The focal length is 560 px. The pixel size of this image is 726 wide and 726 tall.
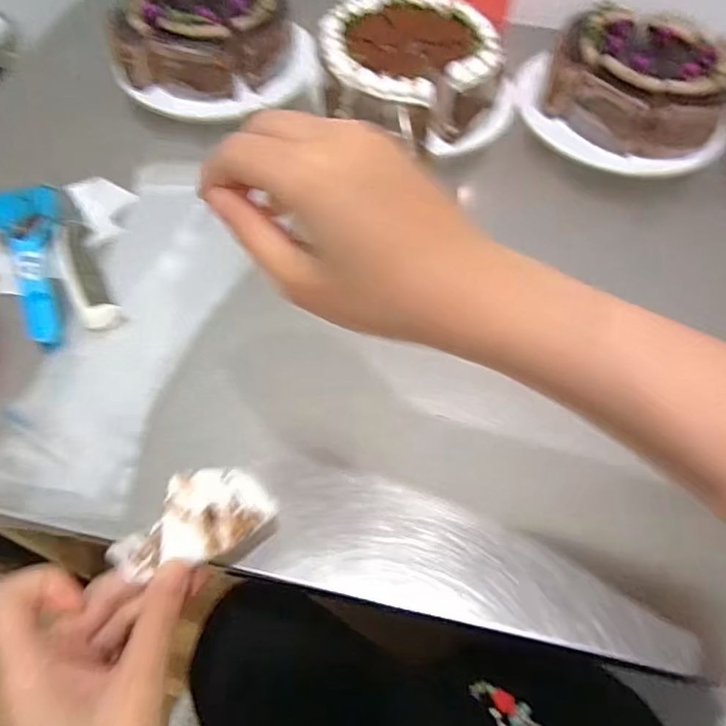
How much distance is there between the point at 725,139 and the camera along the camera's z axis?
0.55 metres

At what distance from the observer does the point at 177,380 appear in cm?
39.7

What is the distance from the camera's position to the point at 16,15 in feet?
3.15

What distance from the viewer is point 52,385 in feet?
1.26

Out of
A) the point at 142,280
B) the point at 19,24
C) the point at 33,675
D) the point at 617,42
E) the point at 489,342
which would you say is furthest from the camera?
the point at 19,24

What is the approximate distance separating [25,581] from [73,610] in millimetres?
25

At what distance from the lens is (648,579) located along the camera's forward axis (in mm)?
376

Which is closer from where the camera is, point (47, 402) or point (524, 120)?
point (47, 402)

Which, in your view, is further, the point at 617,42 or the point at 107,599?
the point at 617,42

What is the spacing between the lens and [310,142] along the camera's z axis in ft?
0.63

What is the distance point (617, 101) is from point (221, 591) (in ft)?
1.94

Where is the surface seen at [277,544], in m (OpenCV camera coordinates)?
(-0.058, 0.119, 0.375)

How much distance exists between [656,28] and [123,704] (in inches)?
27.61

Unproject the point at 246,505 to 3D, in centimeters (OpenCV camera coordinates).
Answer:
(-6.2, 7.4, 29.7)

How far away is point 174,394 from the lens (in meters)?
0.39

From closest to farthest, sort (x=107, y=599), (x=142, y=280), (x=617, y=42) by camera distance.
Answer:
(x=107, y=599) < (x=142, y=280) < (x=617, y=42)

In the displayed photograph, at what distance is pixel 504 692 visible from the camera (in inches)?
21.79

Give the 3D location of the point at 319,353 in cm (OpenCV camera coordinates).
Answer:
(-3.3, -0.8, 40.3)

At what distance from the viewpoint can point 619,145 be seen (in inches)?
21.14

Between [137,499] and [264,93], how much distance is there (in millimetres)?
432

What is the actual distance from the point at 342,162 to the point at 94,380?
0.29 m

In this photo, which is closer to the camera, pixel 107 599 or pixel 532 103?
pixel 107 599

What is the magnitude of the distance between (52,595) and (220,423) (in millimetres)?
155
